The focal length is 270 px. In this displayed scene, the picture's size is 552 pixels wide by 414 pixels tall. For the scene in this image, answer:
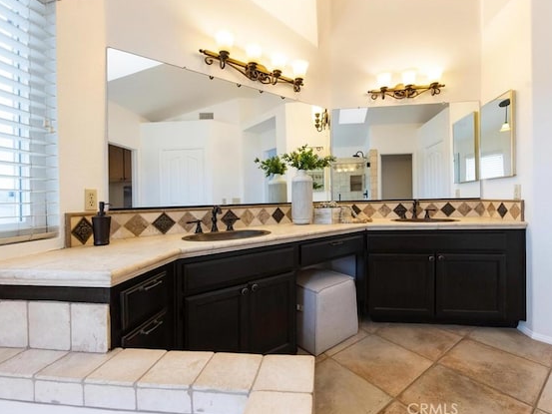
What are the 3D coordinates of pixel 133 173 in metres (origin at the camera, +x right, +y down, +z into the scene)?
(-0.87, -0.21, 1.63)

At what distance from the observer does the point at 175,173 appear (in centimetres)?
177

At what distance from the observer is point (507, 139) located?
209 centimetres

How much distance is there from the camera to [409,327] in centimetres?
209

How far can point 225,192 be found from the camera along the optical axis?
78.2 inches

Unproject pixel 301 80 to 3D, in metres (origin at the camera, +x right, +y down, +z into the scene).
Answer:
(0.23, -1.11, 2.35)

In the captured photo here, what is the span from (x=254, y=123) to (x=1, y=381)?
1896 mm

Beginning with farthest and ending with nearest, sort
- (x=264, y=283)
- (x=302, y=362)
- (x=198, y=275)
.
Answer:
(x=264, y=283) > (x=198, y=275) > (x=302, y=362)

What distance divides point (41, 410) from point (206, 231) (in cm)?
125

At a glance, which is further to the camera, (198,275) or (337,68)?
(337,68)

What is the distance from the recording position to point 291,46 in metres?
2.35

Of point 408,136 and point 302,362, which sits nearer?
point 302,362

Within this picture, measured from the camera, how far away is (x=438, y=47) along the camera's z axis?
250cm

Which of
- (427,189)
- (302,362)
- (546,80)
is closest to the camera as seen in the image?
(302,362)

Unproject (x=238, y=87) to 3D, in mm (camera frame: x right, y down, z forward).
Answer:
(-288, -913, 2041)

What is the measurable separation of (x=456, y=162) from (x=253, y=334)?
2.40 m

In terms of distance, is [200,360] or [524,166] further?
[524,166]

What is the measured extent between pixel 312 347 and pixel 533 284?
1.64 m

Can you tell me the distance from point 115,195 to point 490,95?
304cm

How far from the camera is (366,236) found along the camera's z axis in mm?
2075

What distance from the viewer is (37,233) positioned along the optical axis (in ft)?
3.92

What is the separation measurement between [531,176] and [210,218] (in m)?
2.30

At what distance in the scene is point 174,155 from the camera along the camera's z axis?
5.80ft
